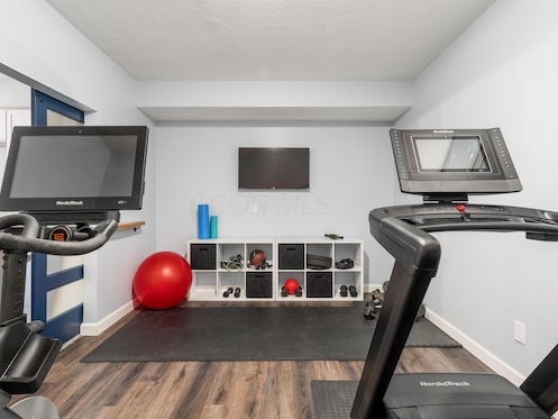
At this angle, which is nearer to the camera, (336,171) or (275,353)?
(275,353)

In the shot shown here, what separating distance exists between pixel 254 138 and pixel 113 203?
9.94 ft

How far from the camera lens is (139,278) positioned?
3068 mm

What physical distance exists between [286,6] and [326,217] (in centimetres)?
252

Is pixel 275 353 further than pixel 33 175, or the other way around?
pixel 275 353

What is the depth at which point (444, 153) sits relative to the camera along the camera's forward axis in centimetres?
125

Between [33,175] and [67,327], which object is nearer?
[33,175]

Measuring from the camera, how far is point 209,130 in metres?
3.91

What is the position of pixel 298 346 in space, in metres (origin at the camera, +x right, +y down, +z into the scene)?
(0.14, 1.11, 2.45)

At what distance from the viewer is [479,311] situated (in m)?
2.36

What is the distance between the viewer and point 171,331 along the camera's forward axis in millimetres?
2684

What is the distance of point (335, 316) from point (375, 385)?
2.08 m

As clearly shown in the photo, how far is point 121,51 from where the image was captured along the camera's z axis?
266 cm

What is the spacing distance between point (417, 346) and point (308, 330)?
0.89 m

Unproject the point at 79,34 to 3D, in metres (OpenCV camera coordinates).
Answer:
(-1.66, -1.45, 2.32)

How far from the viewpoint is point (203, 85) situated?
334 centimetres

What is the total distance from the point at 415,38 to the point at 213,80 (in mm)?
2054

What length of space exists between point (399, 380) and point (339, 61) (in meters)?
2.72

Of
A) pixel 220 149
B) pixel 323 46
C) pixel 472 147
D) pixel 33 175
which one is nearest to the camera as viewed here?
pixel 33 175

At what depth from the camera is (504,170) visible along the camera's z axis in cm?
123

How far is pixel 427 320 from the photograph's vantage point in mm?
3060

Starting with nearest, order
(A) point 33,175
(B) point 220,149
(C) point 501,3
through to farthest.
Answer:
1. (A) point 33,175
2. (C) point 501,3
3. (B) point 220,149

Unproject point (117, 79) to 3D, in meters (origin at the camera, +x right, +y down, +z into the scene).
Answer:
(-1.66, -1.33, 2.90)
